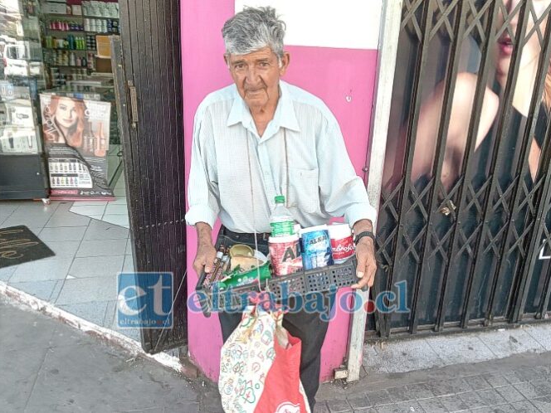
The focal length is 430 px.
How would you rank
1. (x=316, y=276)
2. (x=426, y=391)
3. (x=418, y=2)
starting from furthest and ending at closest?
(x=426, y=391) → (x=418, y=2) → (x=316, y=276)

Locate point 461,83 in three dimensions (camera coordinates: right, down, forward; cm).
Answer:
(110, -73, 254)

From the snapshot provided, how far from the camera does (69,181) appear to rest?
525 cm

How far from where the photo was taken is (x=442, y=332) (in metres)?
3.10

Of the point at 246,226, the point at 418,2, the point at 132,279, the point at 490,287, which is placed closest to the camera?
the point at 246,226

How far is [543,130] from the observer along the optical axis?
278cm

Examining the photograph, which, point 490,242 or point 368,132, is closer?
point 368,132

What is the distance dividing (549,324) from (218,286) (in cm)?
296

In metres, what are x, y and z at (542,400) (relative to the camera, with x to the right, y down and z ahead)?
(1.60, 1.17, 2.58)

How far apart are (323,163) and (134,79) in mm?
1087

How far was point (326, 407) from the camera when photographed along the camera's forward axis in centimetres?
249

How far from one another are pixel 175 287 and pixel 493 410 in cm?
201

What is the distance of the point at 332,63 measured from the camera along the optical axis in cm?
209

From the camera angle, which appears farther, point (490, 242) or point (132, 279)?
point (132, 279)

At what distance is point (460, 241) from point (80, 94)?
4567 mm

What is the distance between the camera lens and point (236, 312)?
1.85m

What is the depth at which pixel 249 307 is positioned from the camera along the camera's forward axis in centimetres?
162

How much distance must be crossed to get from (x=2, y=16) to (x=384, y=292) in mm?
5023

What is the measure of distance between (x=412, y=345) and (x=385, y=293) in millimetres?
484

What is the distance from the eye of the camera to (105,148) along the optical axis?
5238mm

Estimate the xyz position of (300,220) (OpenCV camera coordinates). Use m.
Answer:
(0.11, 0.06, 1.87)

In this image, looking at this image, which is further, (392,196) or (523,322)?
(523,322)

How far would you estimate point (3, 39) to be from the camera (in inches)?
190
